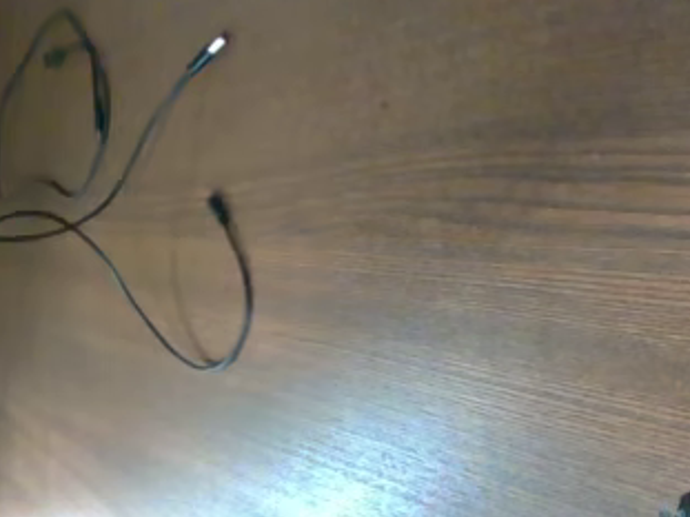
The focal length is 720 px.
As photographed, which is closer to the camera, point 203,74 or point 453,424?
point 453,424

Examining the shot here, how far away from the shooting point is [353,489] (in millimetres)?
392

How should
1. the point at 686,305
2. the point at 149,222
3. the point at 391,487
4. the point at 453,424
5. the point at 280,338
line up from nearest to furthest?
the point at 686,305, the point at 453,424, the point at 391,487, the point at 280,338, the point at 149,222

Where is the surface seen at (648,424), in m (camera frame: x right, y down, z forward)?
(0.114, 0.062, 0.271)

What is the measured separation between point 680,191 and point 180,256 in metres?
0.36

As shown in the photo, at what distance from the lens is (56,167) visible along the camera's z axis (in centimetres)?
71.4

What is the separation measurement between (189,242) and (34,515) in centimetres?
43.6

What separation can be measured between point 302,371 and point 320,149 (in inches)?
5.09

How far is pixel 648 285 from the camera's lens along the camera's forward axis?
27.1 centimetres

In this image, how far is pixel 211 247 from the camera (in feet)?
1.64

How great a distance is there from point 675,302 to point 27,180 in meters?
0.70

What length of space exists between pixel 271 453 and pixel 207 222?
6.45 inches

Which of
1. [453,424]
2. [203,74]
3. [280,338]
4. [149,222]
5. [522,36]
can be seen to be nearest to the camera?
[522,36]

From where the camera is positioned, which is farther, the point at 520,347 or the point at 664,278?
the point at 520,347

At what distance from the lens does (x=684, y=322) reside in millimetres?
262

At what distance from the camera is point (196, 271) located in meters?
0.51

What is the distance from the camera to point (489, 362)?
0.33 meters

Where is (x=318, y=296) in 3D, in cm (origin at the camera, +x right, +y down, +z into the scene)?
(-1.5, 2.2, 41.3)

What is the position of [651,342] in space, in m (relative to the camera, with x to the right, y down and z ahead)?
(0.114, 0.031, 0.271)

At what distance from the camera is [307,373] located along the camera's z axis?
421 mm

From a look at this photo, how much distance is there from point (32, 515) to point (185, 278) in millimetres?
421

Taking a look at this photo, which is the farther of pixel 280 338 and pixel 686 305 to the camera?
pixel 280 338

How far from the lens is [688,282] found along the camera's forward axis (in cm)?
26.0
